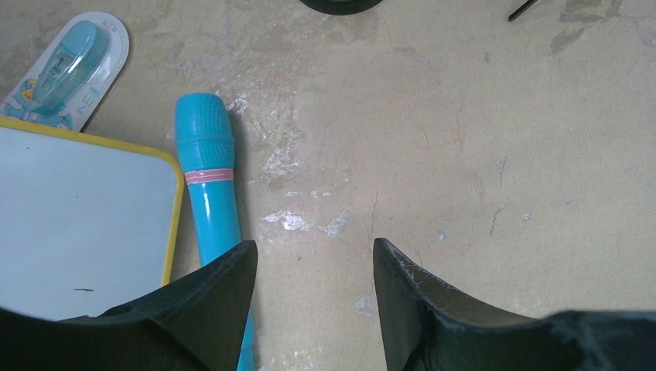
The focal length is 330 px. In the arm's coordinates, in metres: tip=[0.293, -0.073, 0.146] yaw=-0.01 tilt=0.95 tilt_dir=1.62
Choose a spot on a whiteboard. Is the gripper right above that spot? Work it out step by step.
Whiteboard: pixel (90, 195)
Spot straight below the gripper: (335, 236)
Gap right in the picture ≈ -0.159 m
Gap up in the picture ≈ 0.028 m
Picture right, in the arm's axes = (cos(yaw), sin(yaw)) = (cos(-0.01), sin(-0.01)) = (1.000, -0.010)
Picture up, in the arm's axes = (-sin(yaw), cos(yaw)) = (0.010, 1.000)
Move = gap right * picture right + gap up * picture up = -0.159 * (1.000, -0.010) + 0.028 * (0.010, 1.000) = (-0.159, 0.030) m
New position = tip + move = (0.293, -0.073) + (-0.159, 0.030) = (0.134, -0.043) m
Length of the move = sqrt((-0.159)^2 + 0.030^2) = 0.162 m
Lined up (within 0.02 m)? 0.162 >= 0.02, so no
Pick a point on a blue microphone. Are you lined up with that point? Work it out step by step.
Blue microphone: pixel (203, 131)
Spot straight below the gripper: (335, 236)
Gap right in the picture ≈ -0.097 m
Gap up in the picture ≈ 0.079 m
Picture right, in the arm's axes = (cos(yaw), sin(yaw)) = (cos(-0.01), sin(-0.01)) = (1.000, -0.010)
Picture up, in the arm's axes = (-sin(yaw), cos(yaw)) = (0.010, 1.000)
Move = gap right * picture right + gap up * picture up = -0.097 * (1.000, -0.010) + 0.079 * (0.010, 1.000) = (-0.096, 0.080) m
New position = tip + move = (0.293, -0.073) + (-0.096, 0.080) = (0.197, 0.007) m
Length of the move = sqrt((-0.096)^2 + 0.080^2) = 0.125 m
Lined up (within 0.02 m)? 0.125 >= 0.02, so no
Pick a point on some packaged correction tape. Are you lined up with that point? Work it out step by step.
Packaged correction tape: pixel (53, 100)
Spot straight below the gripper: (335, 236)
Gap right in the picture ≈ -0.250 m
Gap up in the picture ≈ 0.120 m
Picture right, in the arm's axes = (cos(yaw), sin(yaw)) = (cos(-0.01), sin(-0.01)) = (1.000, -0.010)
Picture up, in the arm's axes = (-sin(yaw), cos(yaw)) = (0.010, 1.000)
Move = gap right * picture right + gap up * picture up = -0.250 * (1.000, -0.010) + 0.120 * (0.010, 1.000) = (-0.249, 0.122) m
New position = tip + move = (0.293, -0.073) + (-0.249, 0.122) = (0.044, 0.049) m
Length of the move = sqrt((-0.249)^2 + 0.122^2) = 0.277 m
Lined up (within 0.02 m)? 0.277 >= 0.02, so no
